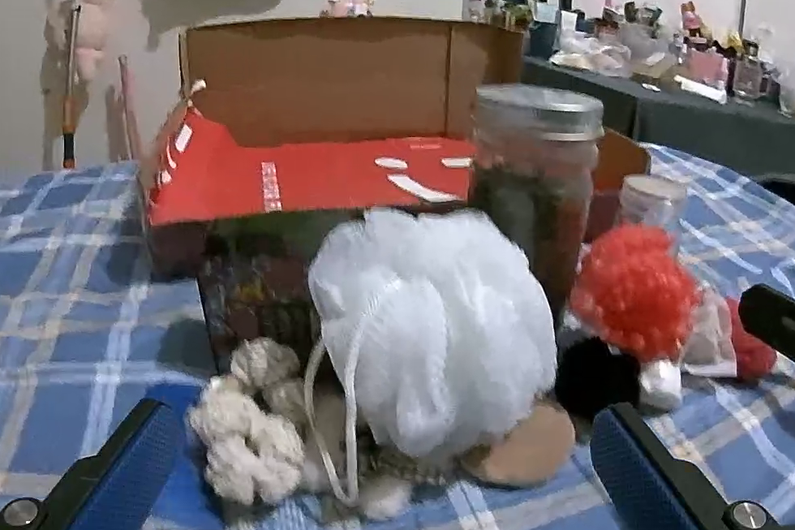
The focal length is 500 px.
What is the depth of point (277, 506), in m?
0.164
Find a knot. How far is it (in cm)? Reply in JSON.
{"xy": [249, 444], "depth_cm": 16.3}
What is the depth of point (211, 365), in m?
0.227
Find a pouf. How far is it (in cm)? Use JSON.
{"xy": [427, 338], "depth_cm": 15.1}
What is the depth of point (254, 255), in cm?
19.3
